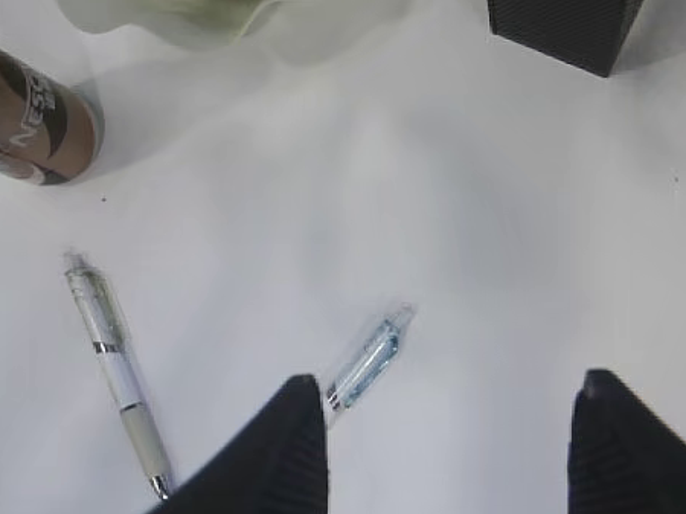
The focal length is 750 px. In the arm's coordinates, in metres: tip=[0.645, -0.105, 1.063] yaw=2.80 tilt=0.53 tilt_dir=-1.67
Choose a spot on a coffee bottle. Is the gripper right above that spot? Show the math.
Coffee bottle: at (29, 128)
Where the gripper would land: (505, 326)
Offset right in the image ≈ -0.236 m
Offset up in the image ≈ 0.101 m
Image right, in the arm's axes = (cos(yaw), sin(yaw)) = (cos(2.80), sin(2.80)) = (-0.942, 0.335)
Image up, in the arm's axes = (-sin(yaw), cos(yaw)) = (-0.335, -0.942)
Move = offset right × image right + offset up × image up = -0.236 × (-0.942, 0.335) + 0.101 × (-0.335, -0.942) = (0.188, -0.174) m
New position = tip + move = (0.645, -0.105) + (0.188, -0.174) = (0.833, -0.279) m
Distance to move = √(0.188² + (-0.174)²) = 0.256 m
Lined up (within 0.02 m)? 0.256 ≥ 0.02, so no
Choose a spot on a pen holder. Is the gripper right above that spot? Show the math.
Pen holder: at (555, 5)
Where the gripper would land: (505, 326)
Offset right in the image ≈ 0.027 m
Offset up in the image ≈ 0.154 m
Image right, in the arm's axes = (cos(yaw), sin(yaw)) = (cos(2.80), sin(2.80)) = (-0.942, 0.335)
Image up, in the arm's axes = (-sin(yaw), cos(yaw)) = (-0.335, -0.942)
Move = offset right × image right + offset up × image up = 0.027 × (-0.942, 0.335) + 0.154 × (-0.335, -0.942) = (-0.077, -0.136) m
New position = tip + move = (0.645, -0.105) + (-0.077, -0.136) = (0.568, -0.241) m
Distance to move = √((-0.077)² + (-0.136)²) = 0.156 m
Lined up (within 0.02 m)? 0.156 ≥ 0.02, so no
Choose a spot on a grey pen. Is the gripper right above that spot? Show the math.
Grey pen: at (90, 292)
Where the gripper would land: (505, 326)
Offset right in the image ≈ -0.229 m
Offset up in the image ≈ 0.019 m
Image right, in the arm's axes = (cos(yaw), sin(yaw)) = (cos(2.80), sin(2.80)) = (-0.942, 0.335)
Image up, in the arm's axes = (-sin(yaw), cos(yaw)) = (-0.335, -0.942)
Move = offset right × image right + offset up × image up = -0.229 × (-0.942, 0.335) + 0.019 × (-0.335, -0.942) = (0.209, -0.095) m
New position = tip + move = (0.645, -0.105) + (0.209, -0.095) = (0.854, -0.200) m
Distance to move = √(0.209² + (-0.095)²) = 0.230 m
Lined up (within 0.02 m)? 0.230 ≥ 0.02, so no
